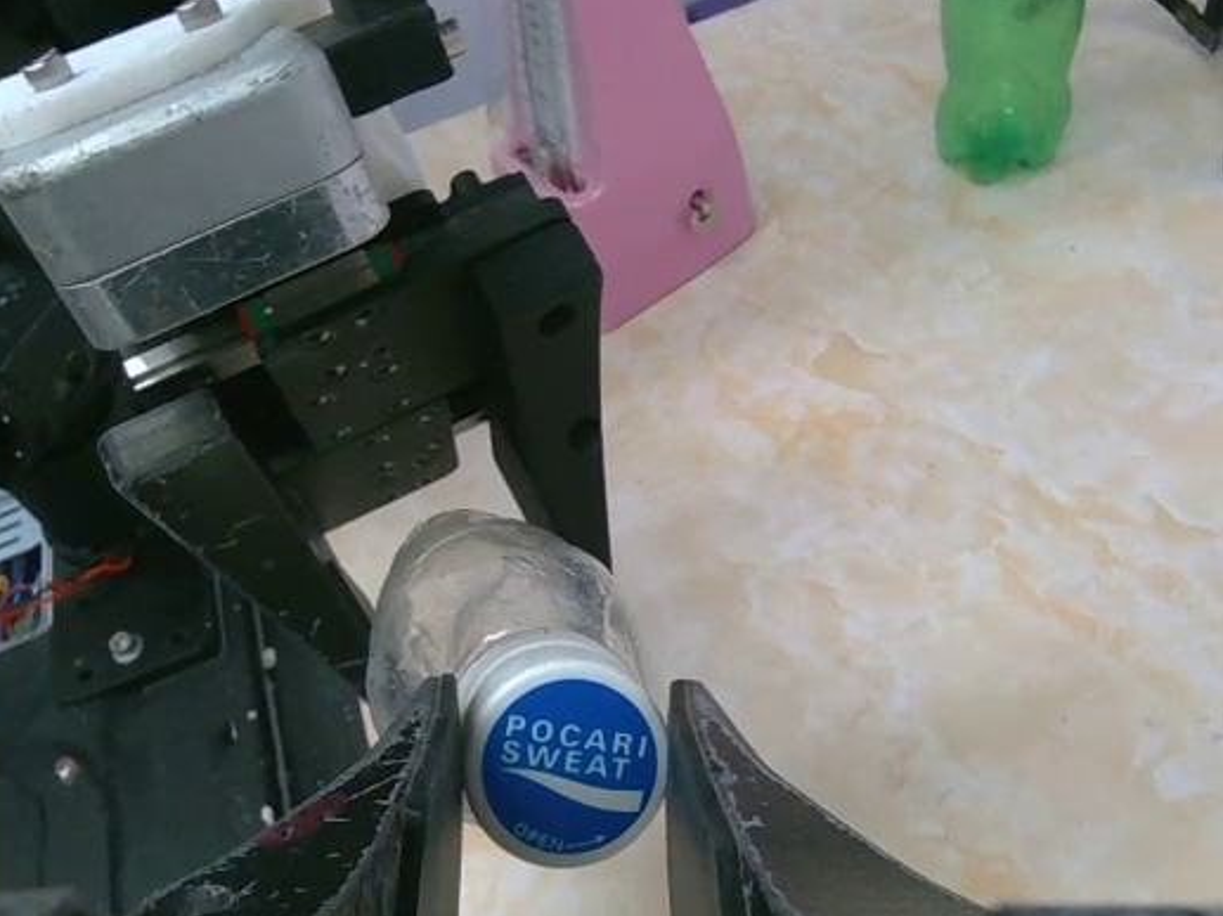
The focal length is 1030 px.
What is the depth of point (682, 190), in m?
0.47
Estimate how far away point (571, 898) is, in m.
0.34
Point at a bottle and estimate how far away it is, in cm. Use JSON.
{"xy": [987, 119], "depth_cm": 47.9}
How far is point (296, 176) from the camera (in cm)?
12.5
